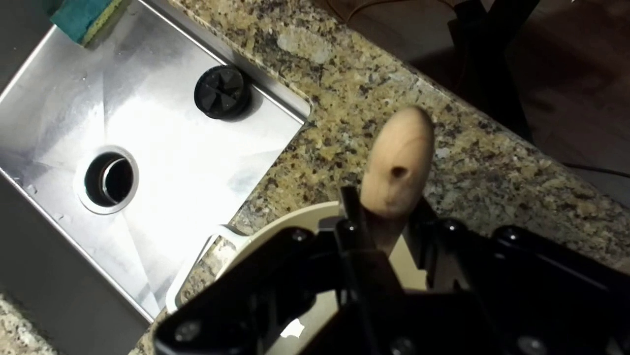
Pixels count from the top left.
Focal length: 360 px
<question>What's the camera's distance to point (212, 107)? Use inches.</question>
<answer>Approx. 21.2 in</answer>
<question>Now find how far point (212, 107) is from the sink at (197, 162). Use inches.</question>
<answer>Approx. 3.7 in</answer>
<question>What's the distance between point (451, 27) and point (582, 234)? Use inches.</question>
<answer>Approx. 41.2 in</answer>
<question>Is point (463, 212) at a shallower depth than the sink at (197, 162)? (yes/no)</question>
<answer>Yes</answer>
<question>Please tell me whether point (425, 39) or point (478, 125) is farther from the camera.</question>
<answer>Point (425, 39)</answer>
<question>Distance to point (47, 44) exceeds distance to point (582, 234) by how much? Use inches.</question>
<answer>Approx. 11.9 in</answer>
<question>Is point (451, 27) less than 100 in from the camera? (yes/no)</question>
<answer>Yes</answer>
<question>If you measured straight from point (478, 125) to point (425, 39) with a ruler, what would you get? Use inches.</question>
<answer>Approx. 38.7 in</answer>
